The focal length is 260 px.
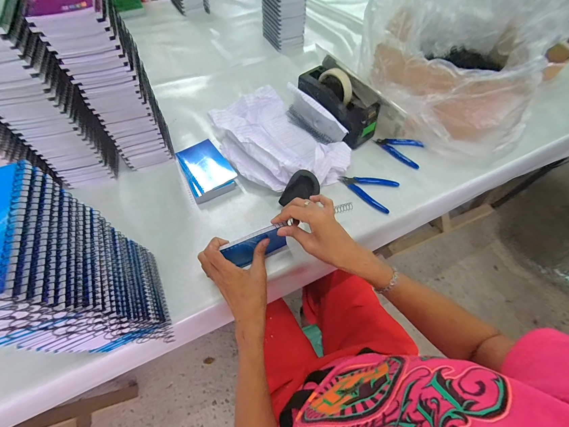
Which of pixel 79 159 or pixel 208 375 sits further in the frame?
pixel 208 375

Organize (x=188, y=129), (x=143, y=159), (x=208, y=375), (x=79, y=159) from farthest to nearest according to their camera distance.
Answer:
(x=208, y=375) → (x=188, y=129) → (x=143, y=159) → (x=79, y=159)

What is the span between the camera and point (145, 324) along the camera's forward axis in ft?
1.11

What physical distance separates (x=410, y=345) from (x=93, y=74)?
72.8 centimetres

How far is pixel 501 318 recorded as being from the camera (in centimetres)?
111.7

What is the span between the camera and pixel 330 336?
1.920ft

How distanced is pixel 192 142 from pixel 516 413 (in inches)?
25.41

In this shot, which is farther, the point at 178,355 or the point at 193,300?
the point at 178,355

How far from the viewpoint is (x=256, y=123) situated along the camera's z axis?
0.62 m

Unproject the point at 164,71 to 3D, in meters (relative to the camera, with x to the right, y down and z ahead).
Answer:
(-0.358, -0.425, 0.761)

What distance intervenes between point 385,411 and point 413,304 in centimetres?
16.1

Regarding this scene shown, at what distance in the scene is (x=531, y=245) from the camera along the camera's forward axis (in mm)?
1289

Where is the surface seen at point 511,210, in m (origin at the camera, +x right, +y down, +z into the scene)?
(1.141, -0.013, 1.284)

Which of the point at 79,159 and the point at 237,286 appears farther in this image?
the point at 79,159

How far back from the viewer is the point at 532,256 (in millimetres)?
1210

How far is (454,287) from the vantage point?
117.8cm

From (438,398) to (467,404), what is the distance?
0.02m

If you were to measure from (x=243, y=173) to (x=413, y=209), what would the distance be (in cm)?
35.1

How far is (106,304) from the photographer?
0.27 m

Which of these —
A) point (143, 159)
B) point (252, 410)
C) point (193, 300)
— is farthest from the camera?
point (143, 159)

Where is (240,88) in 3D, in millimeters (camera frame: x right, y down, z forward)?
(-123, -349, 711)

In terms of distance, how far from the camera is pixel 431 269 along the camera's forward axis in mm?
1241

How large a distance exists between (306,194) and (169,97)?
48.4 centimetres
